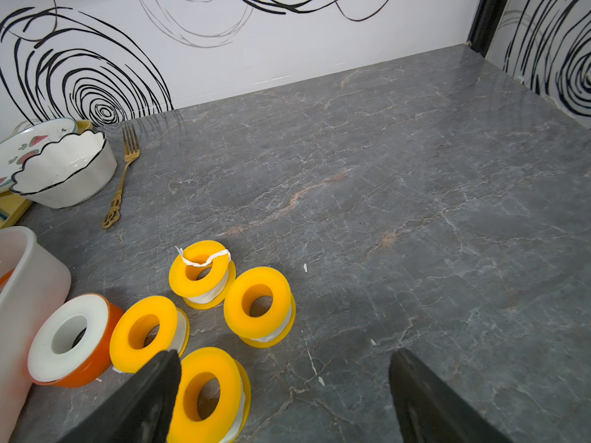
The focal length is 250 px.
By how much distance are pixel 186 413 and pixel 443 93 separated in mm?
476

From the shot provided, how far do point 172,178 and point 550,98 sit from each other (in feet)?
1.907

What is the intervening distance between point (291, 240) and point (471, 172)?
21.2 centimetres

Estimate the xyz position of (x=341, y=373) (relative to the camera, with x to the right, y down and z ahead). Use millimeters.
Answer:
(34, 106, 187)

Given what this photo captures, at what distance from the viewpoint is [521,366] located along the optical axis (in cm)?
17.8

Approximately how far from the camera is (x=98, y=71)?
464mm

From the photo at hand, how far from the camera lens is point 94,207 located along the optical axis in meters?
0.348

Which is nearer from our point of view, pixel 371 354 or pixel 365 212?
pixel 371 354

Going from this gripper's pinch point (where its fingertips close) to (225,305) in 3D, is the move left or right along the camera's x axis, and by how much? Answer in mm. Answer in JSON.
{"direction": "left", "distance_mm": 55}

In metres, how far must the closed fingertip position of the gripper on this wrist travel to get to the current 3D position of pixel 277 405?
0.112

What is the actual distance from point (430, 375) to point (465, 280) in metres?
0.172

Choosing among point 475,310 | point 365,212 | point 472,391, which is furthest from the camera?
point 365,212

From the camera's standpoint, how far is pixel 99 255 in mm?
291

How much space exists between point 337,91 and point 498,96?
0.231m

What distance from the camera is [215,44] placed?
45.4 centimetres

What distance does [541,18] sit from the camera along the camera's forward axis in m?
0.391

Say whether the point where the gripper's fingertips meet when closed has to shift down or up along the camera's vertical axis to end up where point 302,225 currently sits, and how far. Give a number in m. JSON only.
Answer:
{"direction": "up", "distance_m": 0.046}

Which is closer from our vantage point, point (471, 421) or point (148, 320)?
point (471, 421)

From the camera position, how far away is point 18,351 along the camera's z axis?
19.8 cm

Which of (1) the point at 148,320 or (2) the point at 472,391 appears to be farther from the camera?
(1) the point at 148,320

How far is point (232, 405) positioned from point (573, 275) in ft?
0.903

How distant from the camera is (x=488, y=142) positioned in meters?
0.310

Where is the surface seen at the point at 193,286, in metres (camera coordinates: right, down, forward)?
(-0.093, 0.055, 0.220)

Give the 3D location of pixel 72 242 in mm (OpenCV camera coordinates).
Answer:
(-295, 26, 312)

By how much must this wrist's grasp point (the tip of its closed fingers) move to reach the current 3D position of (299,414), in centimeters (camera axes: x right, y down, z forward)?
(0.6, 7.6, 8.0)

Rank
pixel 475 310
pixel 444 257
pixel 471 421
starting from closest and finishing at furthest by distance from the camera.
pixel 471 421, pixel 475 310, pixel 444 257

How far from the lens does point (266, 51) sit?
468mm
